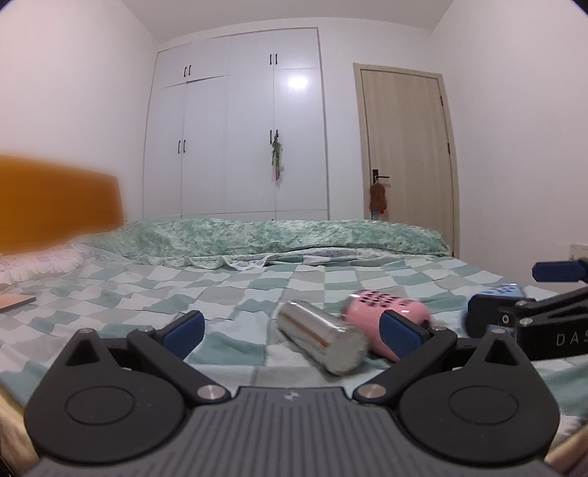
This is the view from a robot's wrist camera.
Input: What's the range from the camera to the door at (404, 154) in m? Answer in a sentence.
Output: It's 2.21 meters away.
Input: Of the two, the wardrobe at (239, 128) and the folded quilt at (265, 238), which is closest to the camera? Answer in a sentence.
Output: The folded quilt is nearer the lens.
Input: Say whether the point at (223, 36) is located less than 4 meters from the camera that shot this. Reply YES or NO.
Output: YES
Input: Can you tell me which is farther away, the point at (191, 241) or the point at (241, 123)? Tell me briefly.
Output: Probably the point at (241, 123).
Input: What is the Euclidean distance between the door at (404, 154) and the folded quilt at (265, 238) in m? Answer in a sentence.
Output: I get 1.73 meters.
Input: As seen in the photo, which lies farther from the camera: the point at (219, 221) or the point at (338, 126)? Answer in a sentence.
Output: The point at (338, 126) is the farther one.
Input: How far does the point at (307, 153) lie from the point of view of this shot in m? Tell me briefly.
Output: Depth: 2.25 meters.
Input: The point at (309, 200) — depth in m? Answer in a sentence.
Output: The point at (309, 200) sits about 2.28 meters away.
